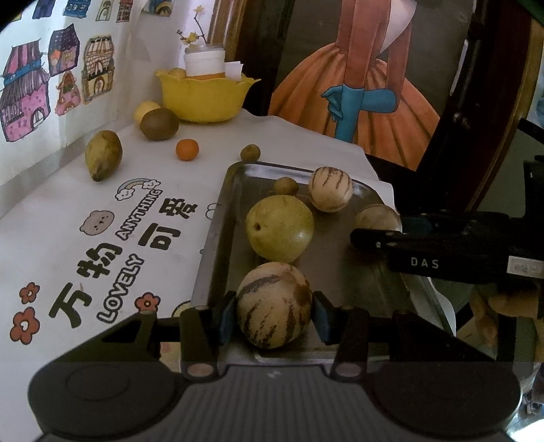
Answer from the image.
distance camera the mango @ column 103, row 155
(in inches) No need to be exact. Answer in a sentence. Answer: The estimated depth of the mango @ column 103, row 155 from the camera is 9 in.
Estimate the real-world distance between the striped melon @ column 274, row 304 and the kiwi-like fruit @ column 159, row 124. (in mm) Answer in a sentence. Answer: The vector from the striped melon @ column 274, row 304 to the kiwi-like fruit @ column 159, row 124 has a length of 346 mm.
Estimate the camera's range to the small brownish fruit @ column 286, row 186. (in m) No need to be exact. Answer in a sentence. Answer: The z-distance from the camera to the small brownish fruit @ column 286, row 186 is 0.28 m.
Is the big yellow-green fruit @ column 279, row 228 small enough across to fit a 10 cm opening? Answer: Yep
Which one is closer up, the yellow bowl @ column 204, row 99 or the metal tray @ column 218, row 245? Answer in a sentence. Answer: Between the metal tray @ column 218, row 245 and the yellow bowl @ column 204, row 99, the nearer to the camera turns out to be the metal tray.
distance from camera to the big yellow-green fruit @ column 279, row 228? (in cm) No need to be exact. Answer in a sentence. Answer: The big yellow-green fruit @ column 279, row 228 appears at a camera distance of 18 cm.
